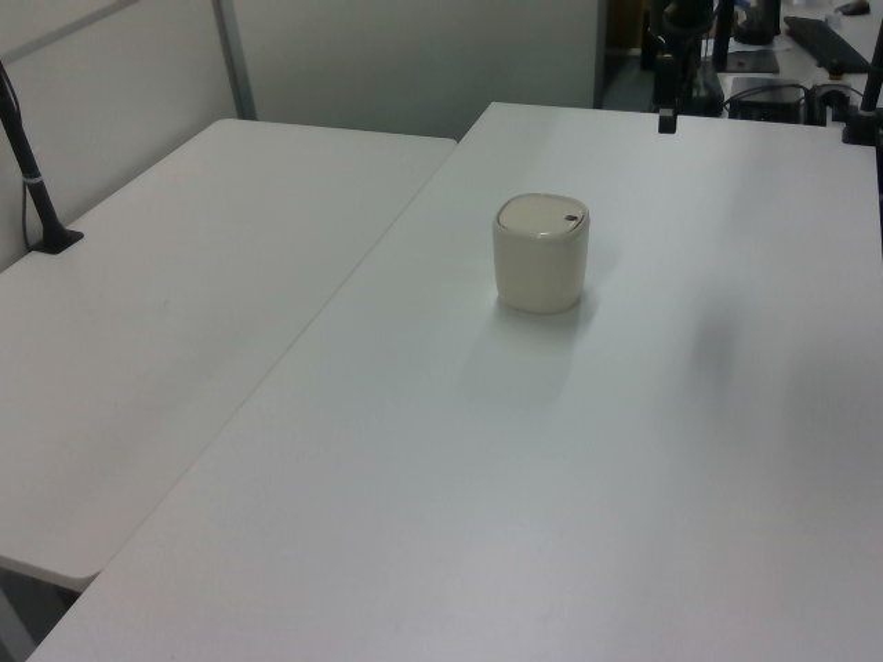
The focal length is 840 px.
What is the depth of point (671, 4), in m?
0.994
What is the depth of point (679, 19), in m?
0.997
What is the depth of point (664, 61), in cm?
100.1
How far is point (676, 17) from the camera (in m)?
0.996
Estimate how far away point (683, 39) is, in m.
1.008
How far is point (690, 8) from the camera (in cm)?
98.8
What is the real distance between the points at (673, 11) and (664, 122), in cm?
13.0
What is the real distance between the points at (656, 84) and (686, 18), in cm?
8.1
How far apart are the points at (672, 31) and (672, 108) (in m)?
0.091
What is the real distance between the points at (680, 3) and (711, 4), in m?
0.043
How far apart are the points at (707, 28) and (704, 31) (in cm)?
0.5
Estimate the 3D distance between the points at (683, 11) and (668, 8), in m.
0.018
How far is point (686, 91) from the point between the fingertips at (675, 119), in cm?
4.9
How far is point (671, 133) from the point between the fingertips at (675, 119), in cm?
4.9
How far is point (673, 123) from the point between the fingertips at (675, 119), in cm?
5.2
